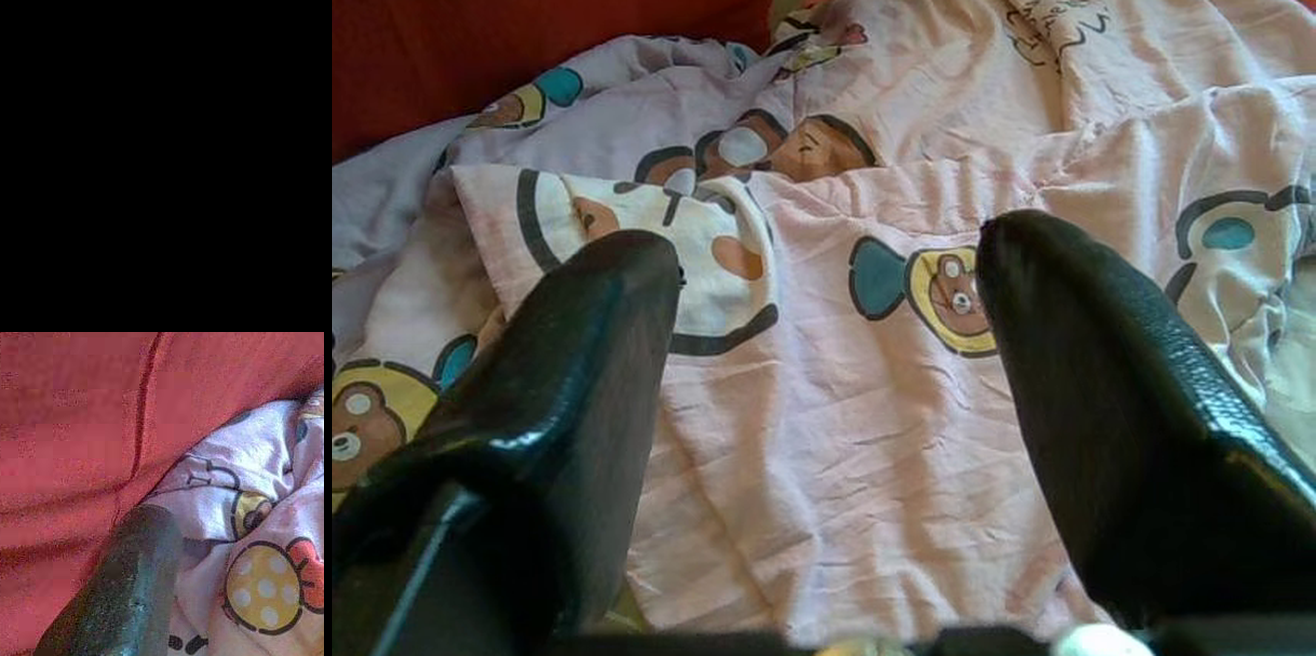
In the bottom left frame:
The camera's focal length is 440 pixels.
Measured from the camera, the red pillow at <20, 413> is 16.6 cm away.
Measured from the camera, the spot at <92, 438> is 21.2 cm away.
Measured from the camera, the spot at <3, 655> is 29.6 cm away.
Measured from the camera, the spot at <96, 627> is 6.2 cm away.
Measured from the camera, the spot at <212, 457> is 38.7 cm away.
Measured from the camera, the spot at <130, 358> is 18.7 cm away.
